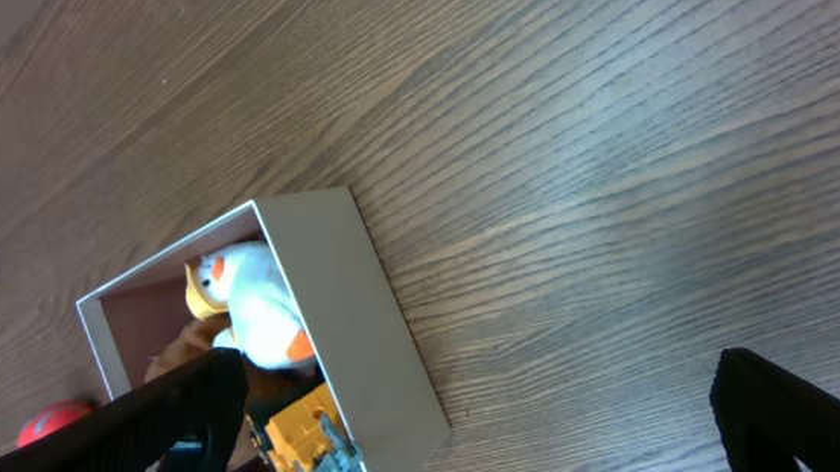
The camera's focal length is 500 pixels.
[request] which way to nudge the arm for the white plush bird, left or right
a. right b. left
[reply] b. left
[request] How far forward until the jaws are level with the white plush bird?
a. 138mm b. 204mm
[reply] b. 204mm
